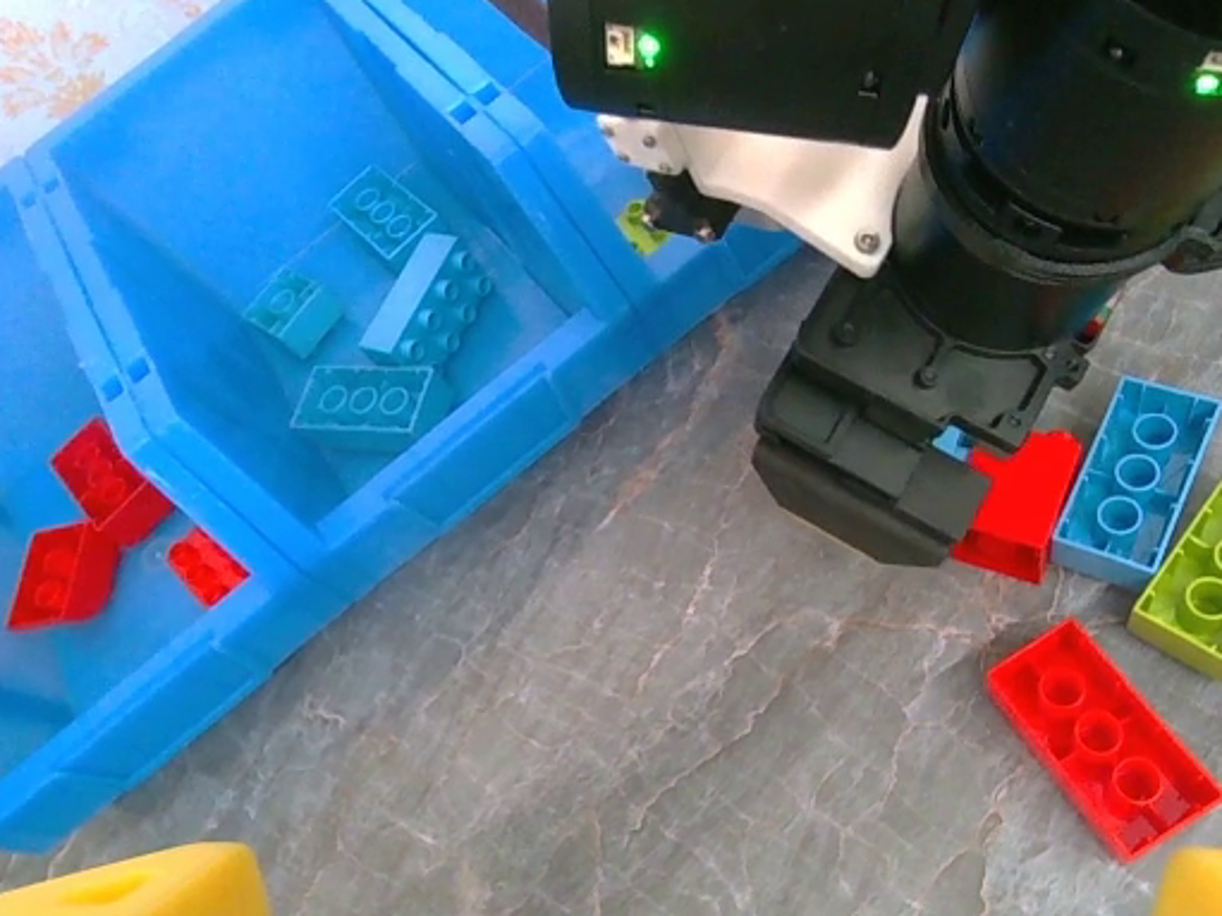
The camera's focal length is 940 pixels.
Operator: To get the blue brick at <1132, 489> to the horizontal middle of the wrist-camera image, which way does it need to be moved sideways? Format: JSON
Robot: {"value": "left"}
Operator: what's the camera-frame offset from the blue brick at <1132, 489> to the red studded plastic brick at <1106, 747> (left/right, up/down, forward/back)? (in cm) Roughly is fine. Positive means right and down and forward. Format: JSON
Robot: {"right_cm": -2, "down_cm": 8, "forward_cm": -2}
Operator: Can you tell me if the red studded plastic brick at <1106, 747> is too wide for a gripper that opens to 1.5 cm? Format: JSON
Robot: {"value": true}
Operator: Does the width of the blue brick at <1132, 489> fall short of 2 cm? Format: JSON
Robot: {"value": false}
